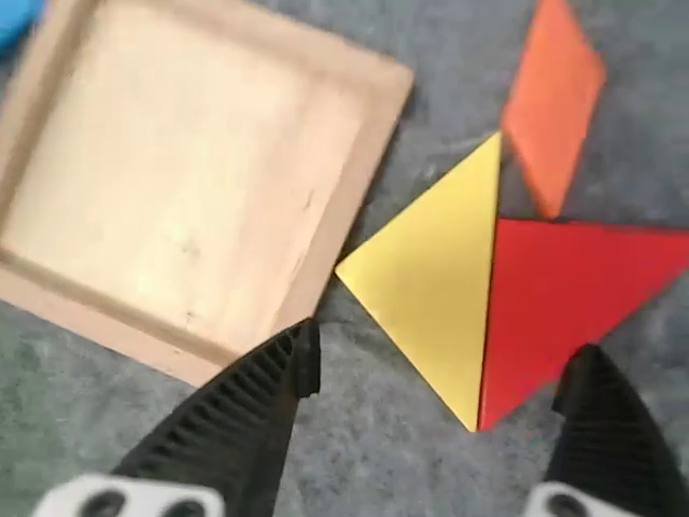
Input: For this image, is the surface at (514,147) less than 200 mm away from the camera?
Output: yes
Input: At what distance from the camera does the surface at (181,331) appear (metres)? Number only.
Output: 0.168
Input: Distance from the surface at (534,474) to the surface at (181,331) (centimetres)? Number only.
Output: 12.8
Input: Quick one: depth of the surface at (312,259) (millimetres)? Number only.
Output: 163
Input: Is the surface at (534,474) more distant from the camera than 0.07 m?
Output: yes
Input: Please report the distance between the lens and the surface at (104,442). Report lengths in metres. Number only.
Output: 0.171
